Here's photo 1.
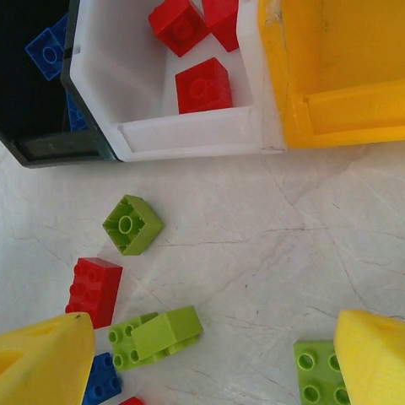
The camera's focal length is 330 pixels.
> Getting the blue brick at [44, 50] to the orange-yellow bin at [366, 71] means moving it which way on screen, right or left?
right
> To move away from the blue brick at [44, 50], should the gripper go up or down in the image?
down
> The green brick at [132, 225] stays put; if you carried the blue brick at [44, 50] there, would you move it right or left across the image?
right
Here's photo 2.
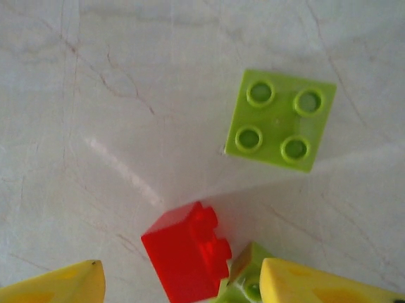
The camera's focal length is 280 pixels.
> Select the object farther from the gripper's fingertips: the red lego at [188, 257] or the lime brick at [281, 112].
lime brick
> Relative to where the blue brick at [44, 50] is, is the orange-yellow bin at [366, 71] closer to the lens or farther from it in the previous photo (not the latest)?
closer
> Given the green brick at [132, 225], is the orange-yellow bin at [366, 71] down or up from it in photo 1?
up
